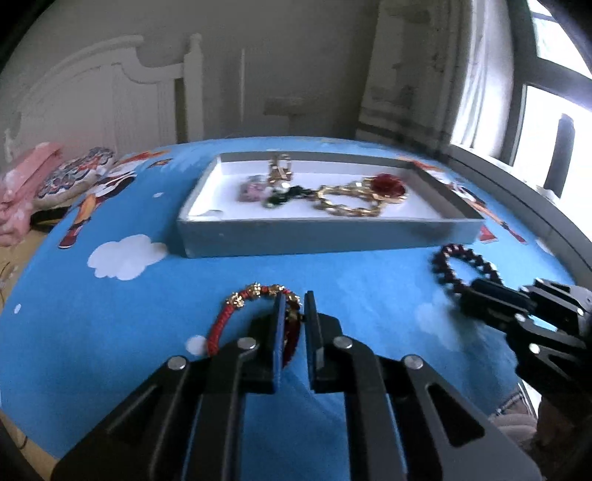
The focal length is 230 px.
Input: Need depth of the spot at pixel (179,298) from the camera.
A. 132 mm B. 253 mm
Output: A.
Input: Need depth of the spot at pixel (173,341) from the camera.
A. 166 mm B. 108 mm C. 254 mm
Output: B.
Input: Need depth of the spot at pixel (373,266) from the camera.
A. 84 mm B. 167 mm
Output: B.
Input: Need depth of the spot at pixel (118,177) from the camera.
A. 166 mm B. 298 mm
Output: B.
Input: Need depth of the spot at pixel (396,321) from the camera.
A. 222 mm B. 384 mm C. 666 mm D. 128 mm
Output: D.
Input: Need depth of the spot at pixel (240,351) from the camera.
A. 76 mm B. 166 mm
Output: A.
